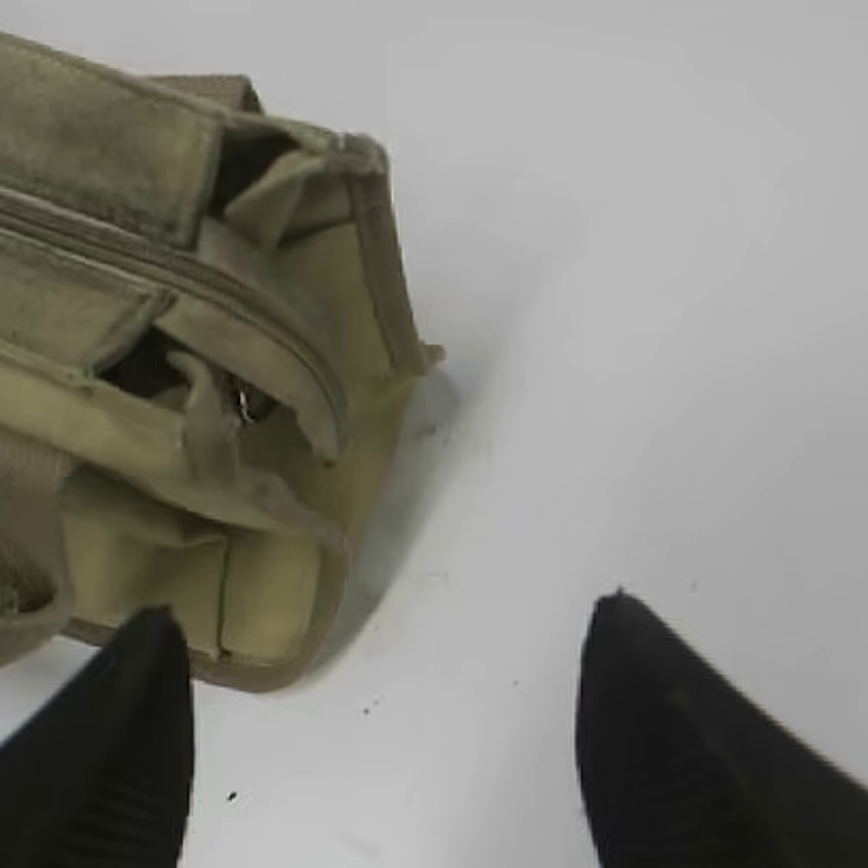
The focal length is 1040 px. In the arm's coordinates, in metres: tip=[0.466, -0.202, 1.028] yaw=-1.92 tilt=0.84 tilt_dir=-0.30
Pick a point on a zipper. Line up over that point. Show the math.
Zipper: at (11, 211)
Where the gripper would land: (415, 852)
Gap right in the image ≈ -0.094 m
Gap up in the image ≈ 0.137 m
Image right, in the arm's axes = (cos(yaw), sin(yaw)) = (cos(-1.92), sin(-1.92)) = (-0.342, -0.940)
Image up, in the arm's axes = (-sin(yaw), cos(yaw)) = (0.940, -0.342)
Move = gap right * image right + gap up * image up = -0.094 * (-0.342, -0.940) + 0.137 * (0.940, -0.342) = (0.161, 0.042) m
New position = tip + move = (0.466, -0.202) + (0.161, 0.042) = (0.627, -0.160) m
Length of the move = sqrt(0.161^2 + 0.042^2) = 0.166 m
Already lined up (within 0.02 m)? 0.166 >= 0.02, so no
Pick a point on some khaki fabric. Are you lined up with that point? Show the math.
Khaki fabric: at (67, 352)
Where the gripper would land: (415, 852)
Gap right in the image ≈ -0.076 m
Gap up in the image ≈ 0.097 m
Image right, in the arm's axes = (cos(yaw), sin(yaw)) = (cos(-1.92), sin(-1.92)) = (-0.342, -0.940)
Image up, in the arm's axes = (-sin(yaw), cos(yaw)) = (0.940, -0.342)
Move = gap right * image right + gap up * image up = -0.076 * (-0.342, -0.940) + 0.097 * (0.940, -0.342) = (0.117, 0.038) m
New position = tip + move = (0.466, -0.202) + (0.117, 0.038) = (0.583, -0.164) m
Length of the move = sqrt(0.117^2 + 0.038^2) = 0.123 m
Lined up (within 0.02 m)? 0.123 >= 0.02, so no
